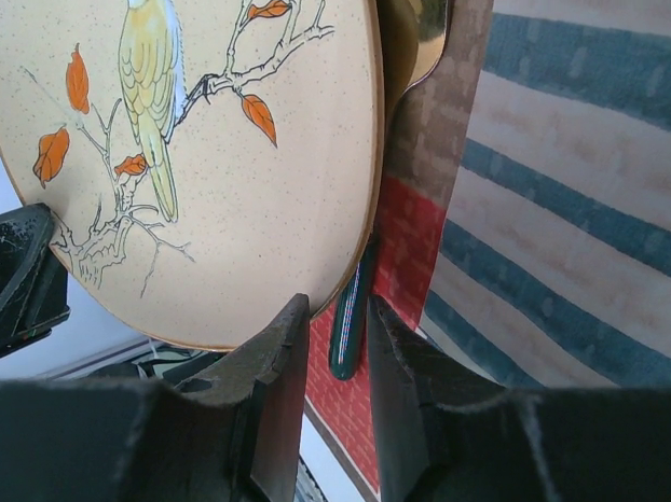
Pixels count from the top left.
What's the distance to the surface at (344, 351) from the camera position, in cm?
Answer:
About 18.3 cm
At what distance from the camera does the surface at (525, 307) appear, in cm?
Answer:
About 10.4 cm
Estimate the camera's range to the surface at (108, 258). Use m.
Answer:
About 0.220 m
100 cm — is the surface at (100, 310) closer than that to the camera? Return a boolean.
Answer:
True
